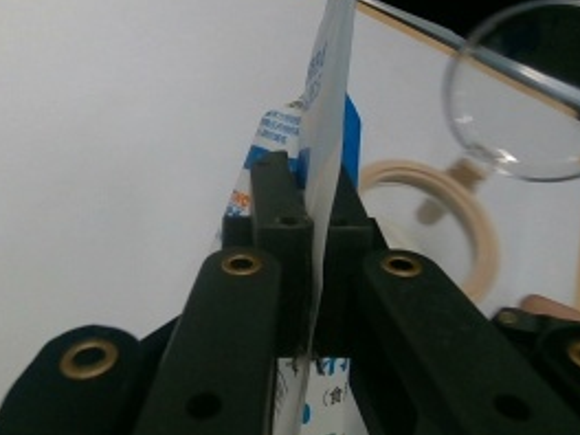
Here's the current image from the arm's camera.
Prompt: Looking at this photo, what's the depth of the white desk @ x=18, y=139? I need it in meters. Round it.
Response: Approximately 0.30 metres

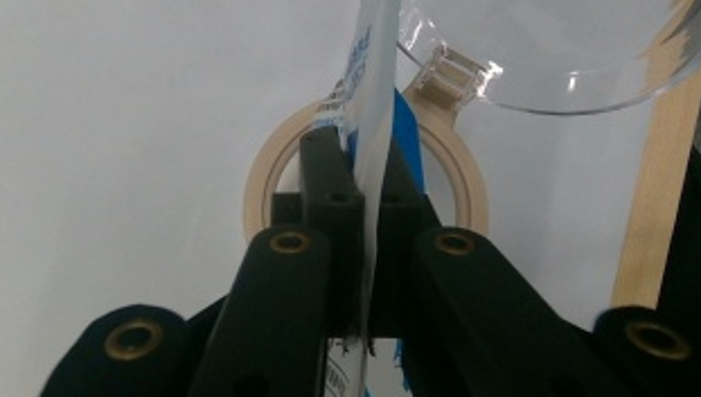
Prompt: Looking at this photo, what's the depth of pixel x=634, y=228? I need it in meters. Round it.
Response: Approximately 0.27 metres

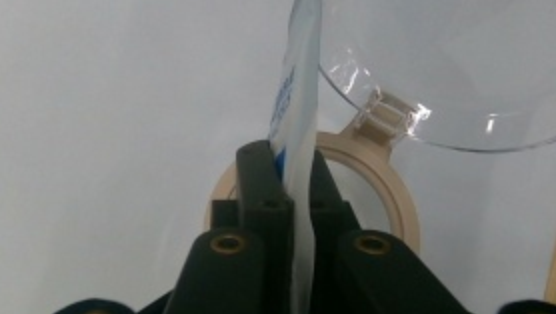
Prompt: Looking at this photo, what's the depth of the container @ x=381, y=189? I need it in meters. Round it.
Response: Approximately 0.16 metres

